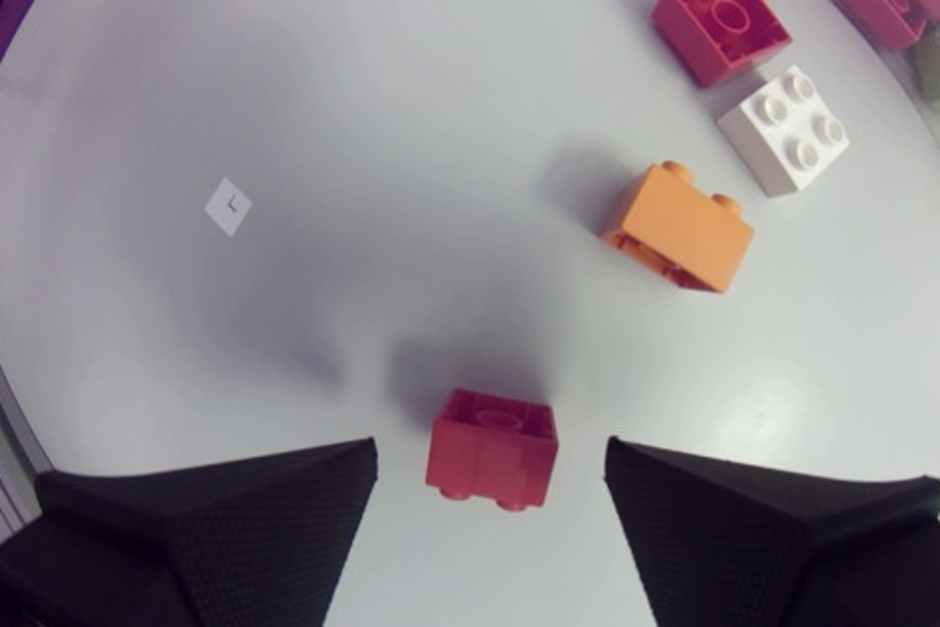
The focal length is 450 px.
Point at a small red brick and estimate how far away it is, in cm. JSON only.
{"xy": [493, 446], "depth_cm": 10.8}
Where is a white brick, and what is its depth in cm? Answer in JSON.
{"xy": [782, 129], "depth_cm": 10.3}
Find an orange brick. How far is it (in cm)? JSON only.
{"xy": [685, 224], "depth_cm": 9.9}
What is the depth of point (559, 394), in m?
0.14
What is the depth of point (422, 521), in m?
0.15
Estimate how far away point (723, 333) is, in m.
0.13
